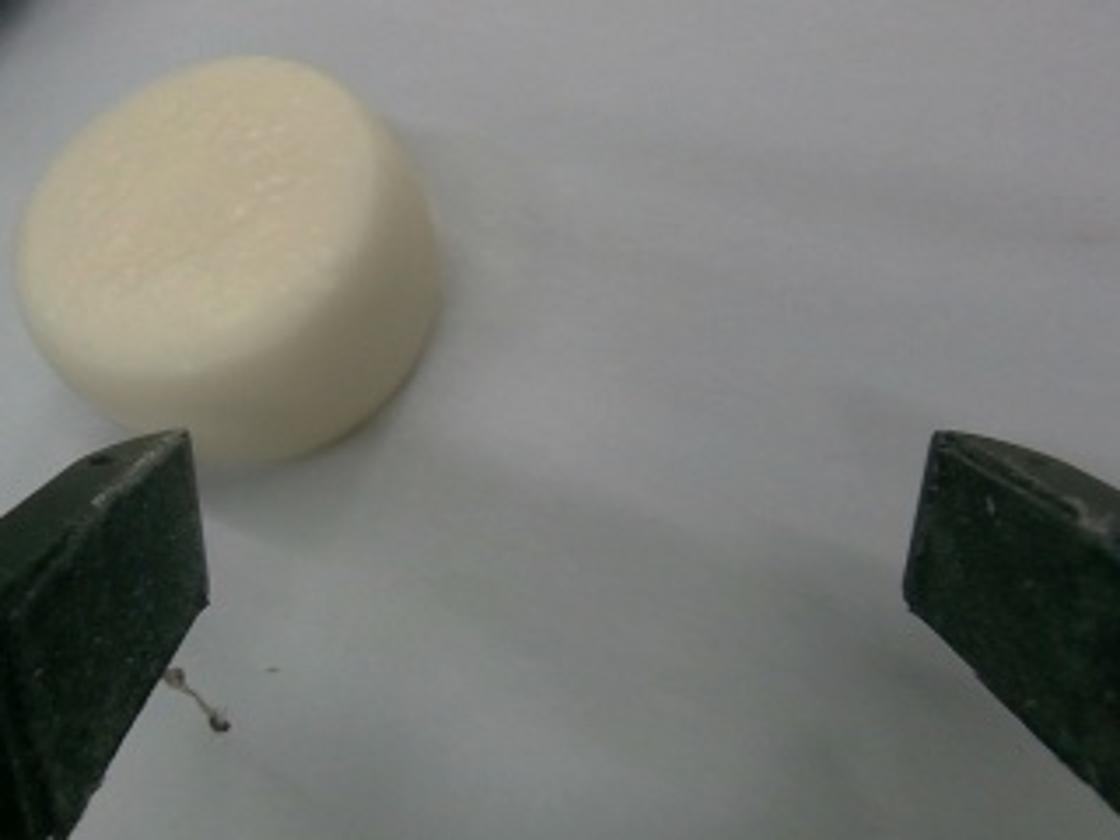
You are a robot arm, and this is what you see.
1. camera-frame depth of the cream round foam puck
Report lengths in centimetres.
11.0 cm
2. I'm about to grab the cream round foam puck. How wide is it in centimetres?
6.1 cm
